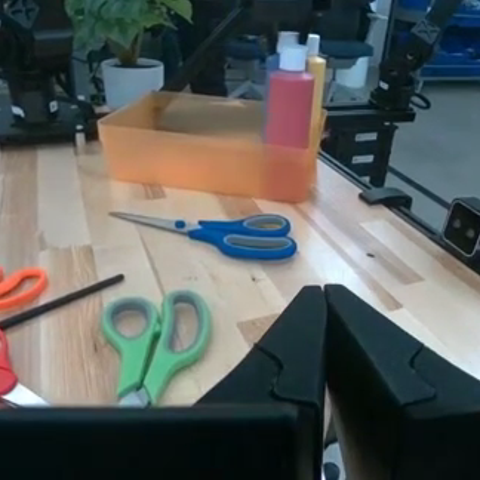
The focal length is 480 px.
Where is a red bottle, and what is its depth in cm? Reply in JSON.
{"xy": [289, 80], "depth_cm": 49.0}
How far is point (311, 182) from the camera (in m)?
0.551
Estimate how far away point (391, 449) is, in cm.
6.1
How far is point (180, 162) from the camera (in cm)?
54.4
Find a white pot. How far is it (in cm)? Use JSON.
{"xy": [131, 82], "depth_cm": 74.0}
